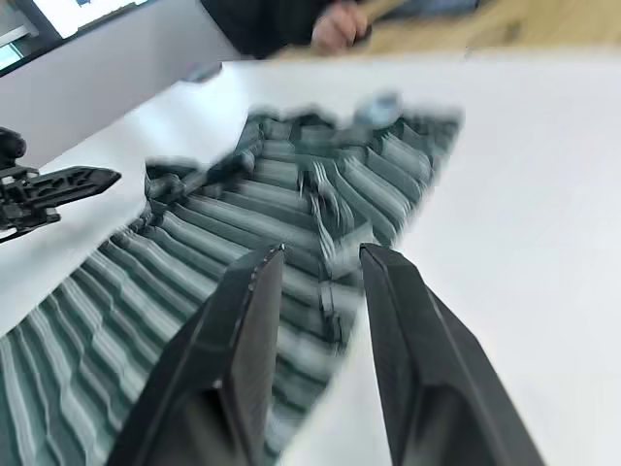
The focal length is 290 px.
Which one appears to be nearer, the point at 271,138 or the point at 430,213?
the point at 430,213

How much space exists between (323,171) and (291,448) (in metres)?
0.218

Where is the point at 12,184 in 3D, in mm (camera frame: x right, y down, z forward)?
(-298, -60, 286)

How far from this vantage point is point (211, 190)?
1.087 ft

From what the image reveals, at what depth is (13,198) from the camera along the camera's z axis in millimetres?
286

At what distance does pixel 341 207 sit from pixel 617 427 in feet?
0.622

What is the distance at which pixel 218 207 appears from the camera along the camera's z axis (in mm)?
303

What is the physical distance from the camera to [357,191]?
24.5cm

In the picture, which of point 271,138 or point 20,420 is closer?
point 20,420

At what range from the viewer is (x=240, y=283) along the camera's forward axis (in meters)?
0.070

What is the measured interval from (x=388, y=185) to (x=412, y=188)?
0.020 meters

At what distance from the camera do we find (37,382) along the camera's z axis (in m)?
0.230

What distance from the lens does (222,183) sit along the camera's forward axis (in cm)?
33.4

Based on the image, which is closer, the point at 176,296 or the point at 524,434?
the point at 524,434

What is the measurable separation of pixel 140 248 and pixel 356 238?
0.231 m

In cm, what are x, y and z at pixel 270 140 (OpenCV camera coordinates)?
(-5.4, -12.9, 35.9)

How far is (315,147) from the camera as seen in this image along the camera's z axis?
1.037ft
